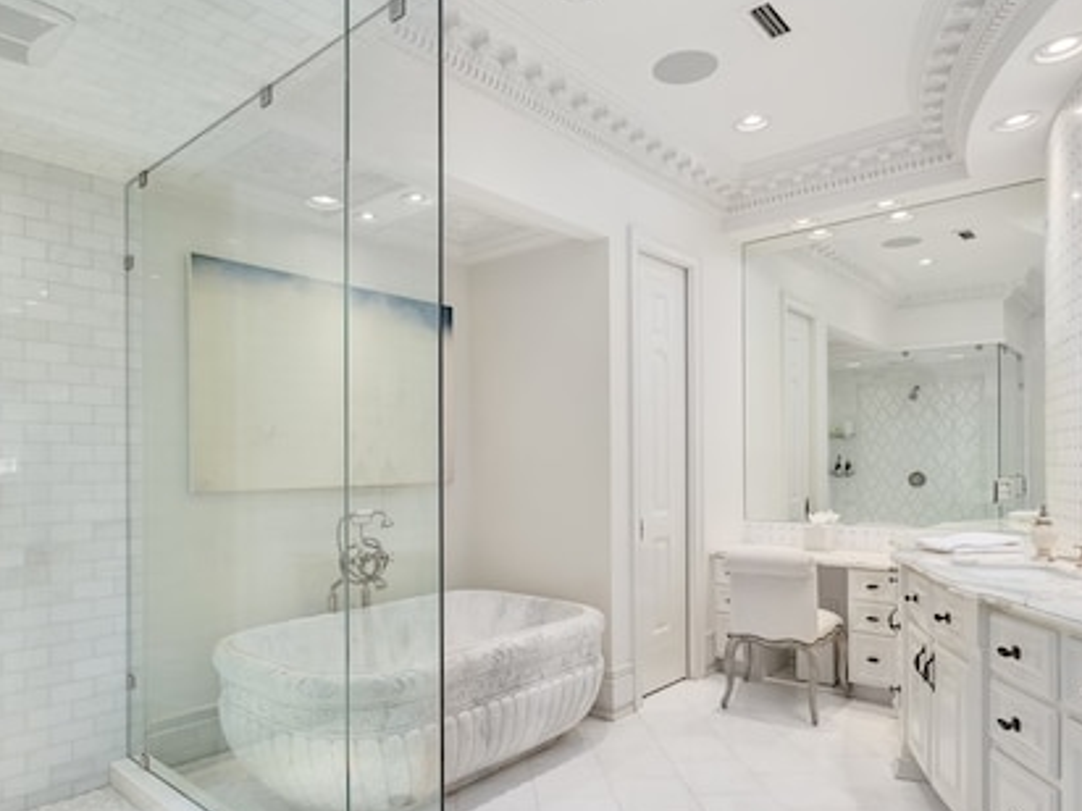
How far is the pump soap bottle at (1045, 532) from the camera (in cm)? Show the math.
Endpoints: (1042, 504), (1045, 560)
Physical size ≈ 20.9 cm
Size in pixels = √((1045 − 1042)² + (560 − 504)²) = 56 px
Focal length ≈ 720 px
Distance = focal length × physical size / size in pixels = 720 × 20.9 / 56 = 268.7 cm
